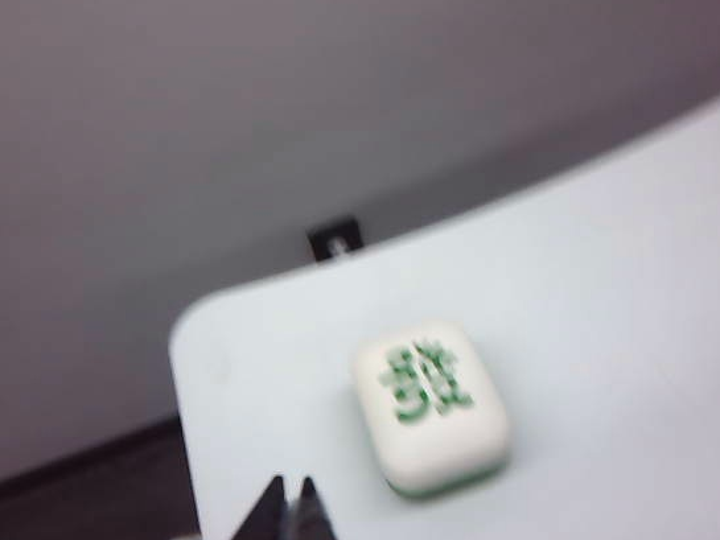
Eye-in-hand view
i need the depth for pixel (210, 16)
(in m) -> Maybe 0.678m.
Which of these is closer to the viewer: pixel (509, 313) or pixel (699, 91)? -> Pixel (509, 313), I think.
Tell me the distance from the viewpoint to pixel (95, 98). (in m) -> I'd say 0.697m.
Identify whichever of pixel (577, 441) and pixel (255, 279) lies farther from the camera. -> Pixel (255, 279) is more distant.
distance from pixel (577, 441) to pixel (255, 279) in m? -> Approximately 0.674m.
